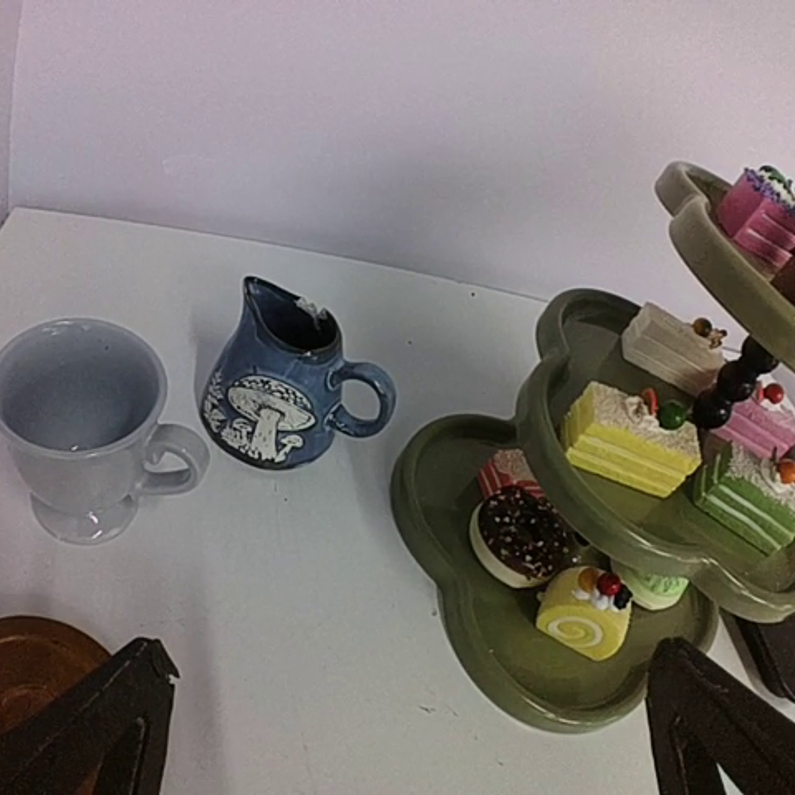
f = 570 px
> After the wrist spins the camera 180 degrees about its viewing axis, where does the white mug appear, right or left?
right
> If a perception system reported the white mug's side relative to the gripper in the camera view without error, which side would it report, left or right?
left
